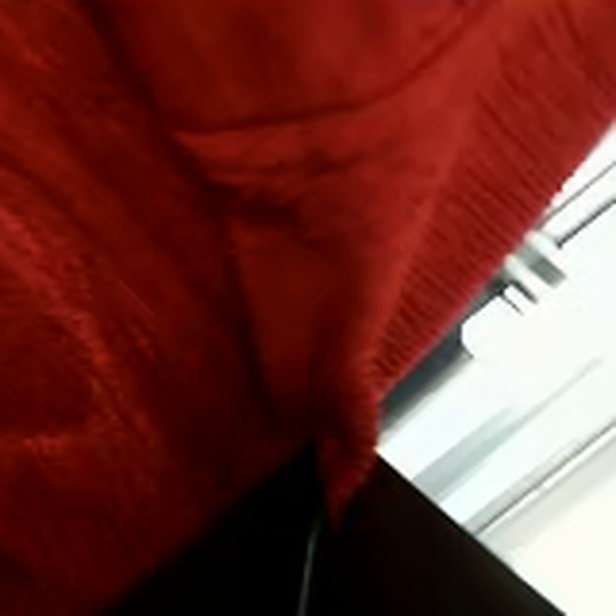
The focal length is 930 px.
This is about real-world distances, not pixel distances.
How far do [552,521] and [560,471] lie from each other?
0.49 inches

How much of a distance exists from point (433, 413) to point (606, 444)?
4.2 cm

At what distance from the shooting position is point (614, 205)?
0.618 feet

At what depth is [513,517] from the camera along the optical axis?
0.210 m

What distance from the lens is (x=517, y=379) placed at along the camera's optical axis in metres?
0.199

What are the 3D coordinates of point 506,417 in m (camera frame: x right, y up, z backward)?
(0.043, -0.024, -0.202)

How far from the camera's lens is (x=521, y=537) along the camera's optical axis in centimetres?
21.2

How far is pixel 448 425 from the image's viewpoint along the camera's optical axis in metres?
0.201

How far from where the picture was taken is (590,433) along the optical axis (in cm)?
20.7

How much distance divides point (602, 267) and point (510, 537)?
0.066 meters

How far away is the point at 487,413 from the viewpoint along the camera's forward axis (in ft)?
0.659

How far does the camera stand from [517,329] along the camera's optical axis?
19.5 centimetres

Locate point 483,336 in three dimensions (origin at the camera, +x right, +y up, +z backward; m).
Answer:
(0.037, -0.006, -0.193)

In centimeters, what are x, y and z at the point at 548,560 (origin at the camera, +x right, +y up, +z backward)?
(5.6, -5.9, -21.4)

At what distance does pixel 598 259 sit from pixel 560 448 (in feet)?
0.145

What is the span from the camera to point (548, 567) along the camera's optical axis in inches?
8.44
